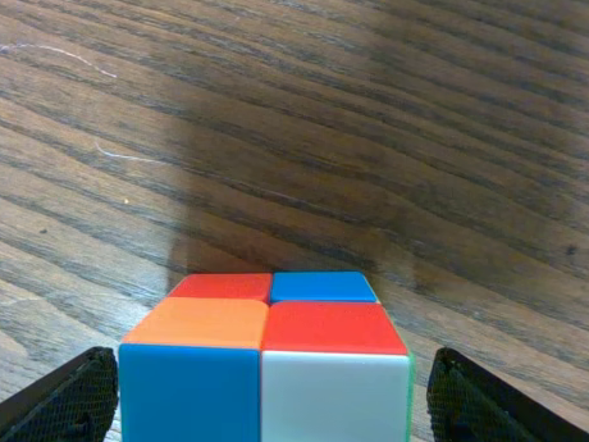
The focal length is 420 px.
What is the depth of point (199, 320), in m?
0.083
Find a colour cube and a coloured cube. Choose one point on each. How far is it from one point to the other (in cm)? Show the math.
Colour cube: at (266, 358), depth ≈ 7.0 cm
Coloured cube: at (337, 359), depth ≈ 6.9 cm
Offset in the image plane ≈ 1.2 cm
Depth offset = 7.0 - 6.9 = 0.1 cm
Straight-line distance = √(offset in the image plane² + depth offset²) = √(1.2² + 0.1²) = 1.2 cm
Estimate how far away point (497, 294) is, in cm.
11.4
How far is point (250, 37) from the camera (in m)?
0.111
